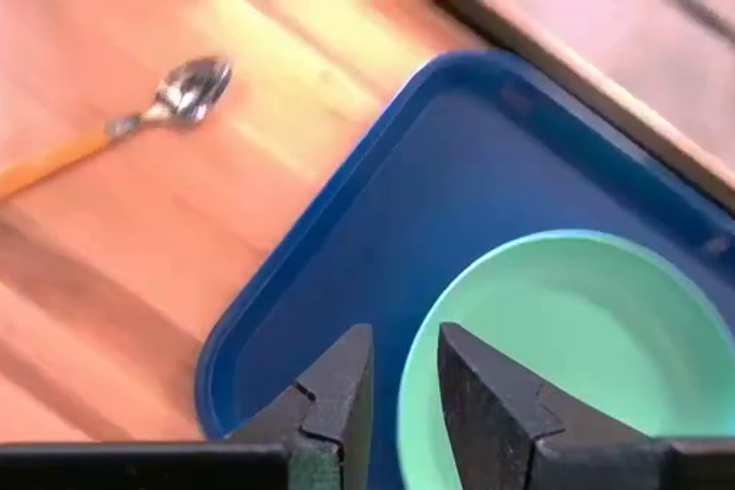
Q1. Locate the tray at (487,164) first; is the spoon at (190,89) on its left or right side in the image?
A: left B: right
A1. A

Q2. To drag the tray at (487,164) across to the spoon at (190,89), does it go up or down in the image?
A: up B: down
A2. A

